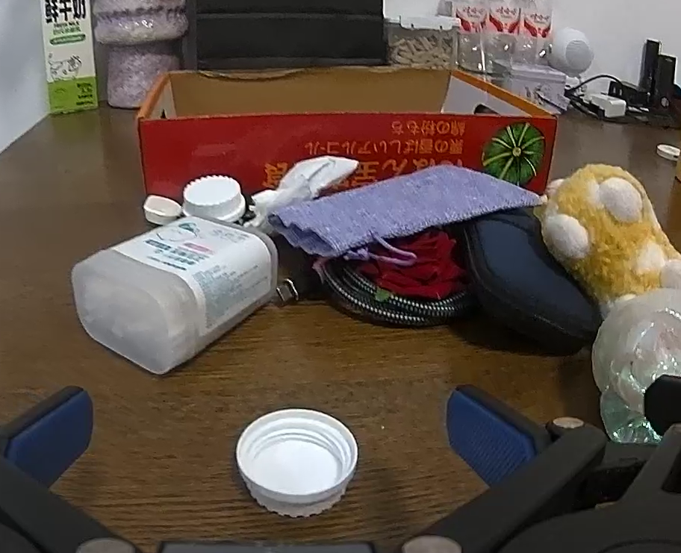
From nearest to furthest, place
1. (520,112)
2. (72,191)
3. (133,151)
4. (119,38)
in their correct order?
(72,191) < (520,112) < (133,151) < (119,38)

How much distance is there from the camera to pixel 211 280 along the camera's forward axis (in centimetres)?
23.9

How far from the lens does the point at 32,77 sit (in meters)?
0.755

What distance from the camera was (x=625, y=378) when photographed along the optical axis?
199 millimetres

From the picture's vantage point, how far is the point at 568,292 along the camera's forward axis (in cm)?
25.9

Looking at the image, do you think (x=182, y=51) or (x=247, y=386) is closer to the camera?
(x=247, y=386)

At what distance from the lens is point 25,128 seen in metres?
0.793

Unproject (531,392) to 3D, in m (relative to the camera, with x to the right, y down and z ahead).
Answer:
(0.088, 0.053, 0.241)

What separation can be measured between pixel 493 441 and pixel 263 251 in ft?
0.577

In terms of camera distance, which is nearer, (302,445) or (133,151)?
(302,445)

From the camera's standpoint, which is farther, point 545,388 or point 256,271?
point 256,271

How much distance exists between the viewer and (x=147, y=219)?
38.6 cm

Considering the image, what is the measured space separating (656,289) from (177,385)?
0.701ft

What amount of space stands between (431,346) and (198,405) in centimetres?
11.5

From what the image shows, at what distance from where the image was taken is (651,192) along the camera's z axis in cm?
49.8

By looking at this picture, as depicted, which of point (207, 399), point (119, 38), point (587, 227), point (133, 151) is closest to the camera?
point (207, 399)

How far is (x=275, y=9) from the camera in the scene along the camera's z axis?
67.9cm

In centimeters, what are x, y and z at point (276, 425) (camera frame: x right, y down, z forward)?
(-2.3, 5.6, 20.2)

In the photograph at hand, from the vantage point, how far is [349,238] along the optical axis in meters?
0.270

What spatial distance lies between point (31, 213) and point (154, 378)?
244 mm

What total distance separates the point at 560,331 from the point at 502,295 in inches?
1.35

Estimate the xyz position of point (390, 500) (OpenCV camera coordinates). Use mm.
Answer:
(20, 80, 189)

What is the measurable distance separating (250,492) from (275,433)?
0.026 metres
